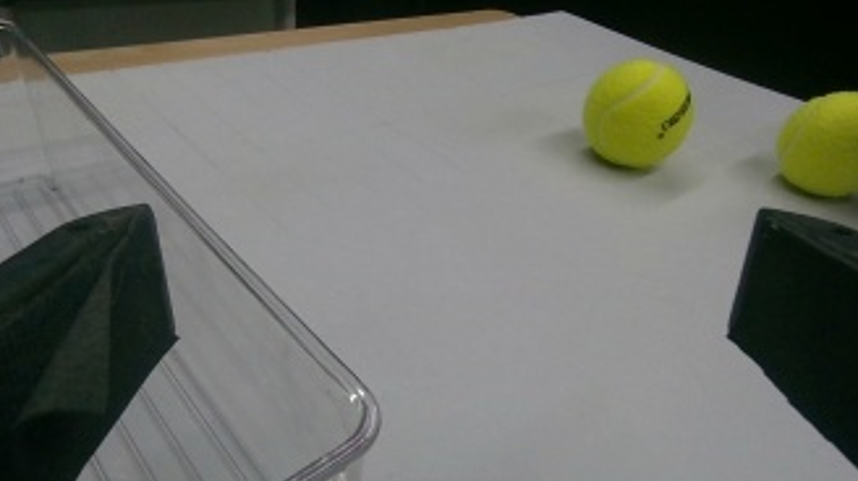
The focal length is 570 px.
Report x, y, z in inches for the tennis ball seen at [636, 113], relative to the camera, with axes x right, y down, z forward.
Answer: (5.0, -3.5, 13.2)
